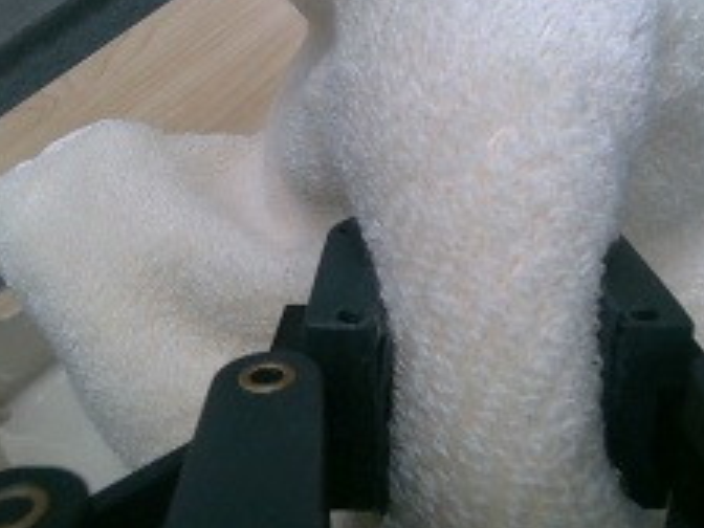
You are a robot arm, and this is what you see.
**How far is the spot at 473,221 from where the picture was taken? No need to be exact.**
8 cm.

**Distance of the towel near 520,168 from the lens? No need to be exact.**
8 cm.

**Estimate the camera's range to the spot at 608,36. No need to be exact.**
8 cm.

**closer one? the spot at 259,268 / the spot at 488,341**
The spot at 488,341.

